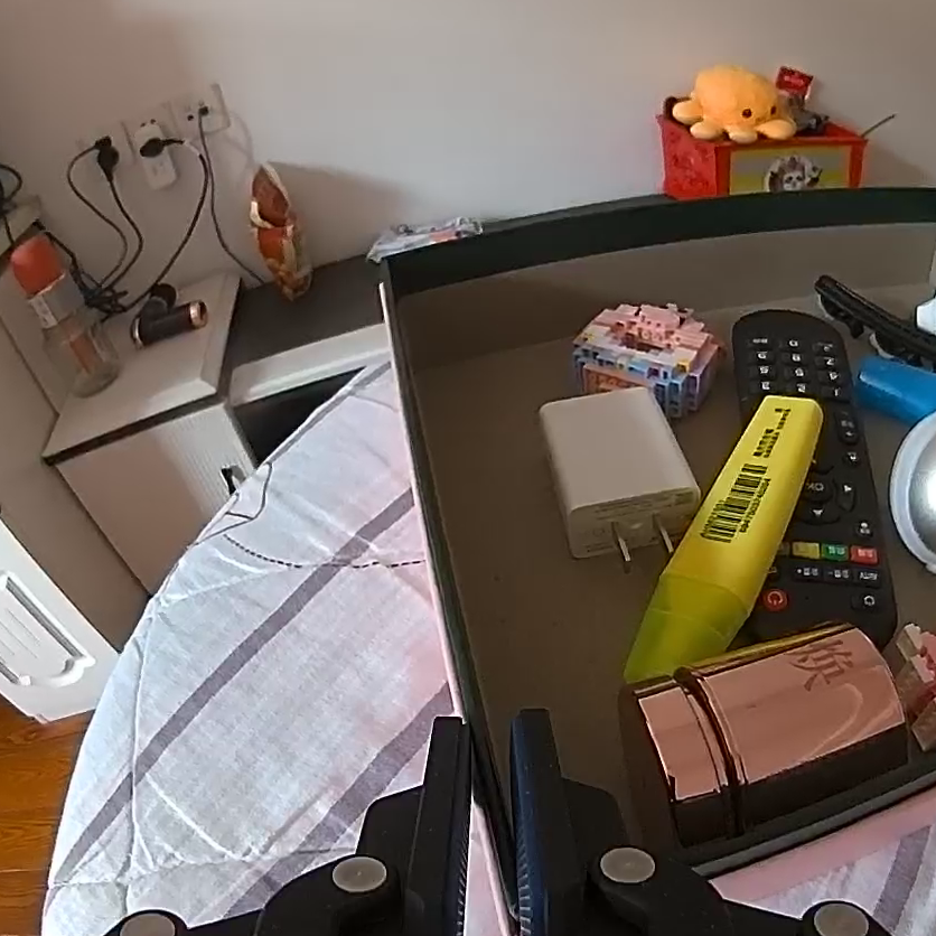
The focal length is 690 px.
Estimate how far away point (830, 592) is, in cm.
16.8
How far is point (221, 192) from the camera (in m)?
0.978
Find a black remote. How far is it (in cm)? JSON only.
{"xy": [831, 568], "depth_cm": 17.2}
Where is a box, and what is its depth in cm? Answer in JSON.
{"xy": [831, 159], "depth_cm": 92.0}
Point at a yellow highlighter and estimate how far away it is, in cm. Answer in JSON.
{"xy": [712, 578], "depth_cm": 16.5}
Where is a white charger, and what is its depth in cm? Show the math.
Pixel: (625, 487)
Edge pixels: (557, 490), (684, 460)
Span in the image = sqrt((684 - 557)^2 + (490 - 460)^2) = 130 px
Actual span ≈ 3.9 cm
Distance = focal length * actual span / span in the image = 690 * 3.9 / 130 = 20.7 cm
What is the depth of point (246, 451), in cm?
93.5
